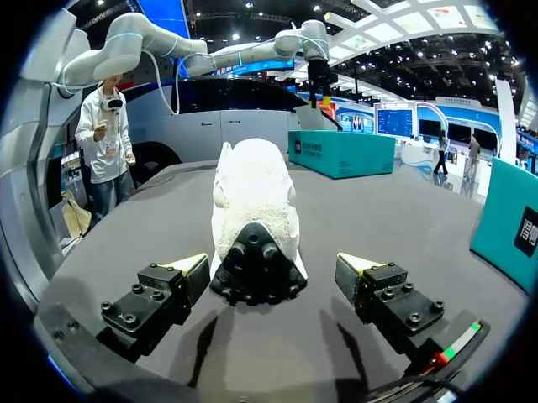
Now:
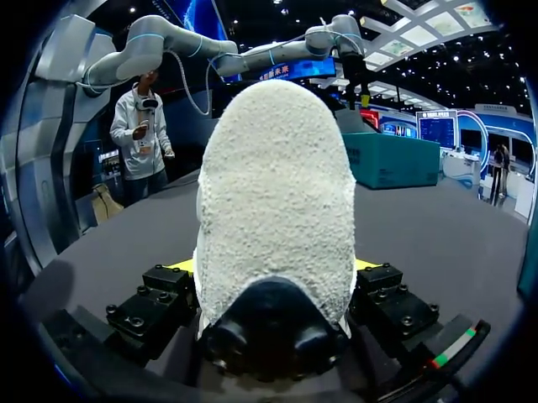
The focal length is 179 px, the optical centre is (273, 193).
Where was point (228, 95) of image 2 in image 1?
[188, 91]
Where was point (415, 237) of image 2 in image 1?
[375, 215]
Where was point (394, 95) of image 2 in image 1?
[352, 87]
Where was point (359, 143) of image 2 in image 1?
[320, 139]
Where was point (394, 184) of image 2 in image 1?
[353, 173]
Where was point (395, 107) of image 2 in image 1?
[352, 99]
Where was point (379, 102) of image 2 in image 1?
[336, 94]
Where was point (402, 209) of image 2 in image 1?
[361, 194]
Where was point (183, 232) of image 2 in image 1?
[182, 229]
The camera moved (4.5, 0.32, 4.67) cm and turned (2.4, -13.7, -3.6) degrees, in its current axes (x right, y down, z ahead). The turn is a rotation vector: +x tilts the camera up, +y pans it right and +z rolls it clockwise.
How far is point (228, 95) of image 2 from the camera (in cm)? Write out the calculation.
Same point in image 1: (188, 91)
Lens distortion: too large to triangulate
Depth by eye ≈ 239.7 cm
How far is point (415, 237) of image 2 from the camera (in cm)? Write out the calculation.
Same point in image 1: (375, 215)
Lens distortion: too large to triangulate
Depth by eye ≈ 17.7 cm
